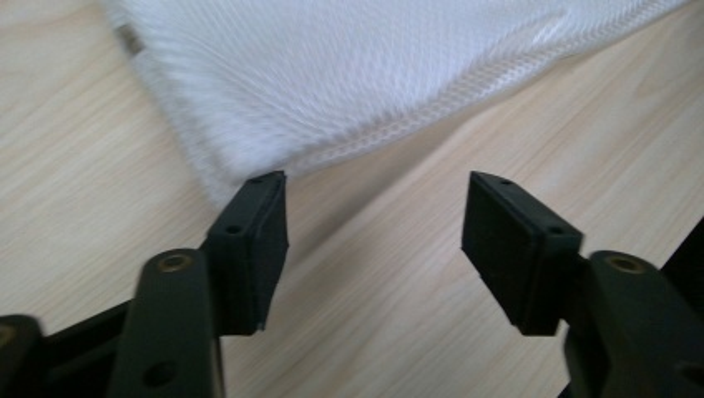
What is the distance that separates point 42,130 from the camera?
13.6 cm

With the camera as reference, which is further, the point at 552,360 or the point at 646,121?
the point at 646,121

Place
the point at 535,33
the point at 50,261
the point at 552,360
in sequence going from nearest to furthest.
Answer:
the point at 50,261, the point at 552,360, the point at 535,33

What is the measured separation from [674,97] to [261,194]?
224mm

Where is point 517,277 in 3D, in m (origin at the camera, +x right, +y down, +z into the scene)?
(0.038, 0.018, 0.082)

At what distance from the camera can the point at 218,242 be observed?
73 mm

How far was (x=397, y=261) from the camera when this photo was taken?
150mm

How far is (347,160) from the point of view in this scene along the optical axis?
0.15 metres

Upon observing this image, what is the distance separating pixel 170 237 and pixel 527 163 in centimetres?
15.8

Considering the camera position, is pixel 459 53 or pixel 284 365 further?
pixel 459 53

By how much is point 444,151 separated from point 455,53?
45 millimetres

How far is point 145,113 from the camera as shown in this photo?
144 millimetres

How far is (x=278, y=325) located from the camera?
5.41 inches

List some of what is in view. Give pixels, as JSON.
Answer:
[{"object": "cloth", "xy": [349, 75]}]

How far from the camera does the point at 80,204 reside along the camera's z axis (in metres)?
0.13

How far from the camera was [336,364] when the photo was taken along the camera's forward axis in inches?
5.45

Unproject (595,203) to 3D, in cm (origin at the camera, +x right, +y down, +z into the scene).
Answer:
(11.5, 0.2, 17.0)
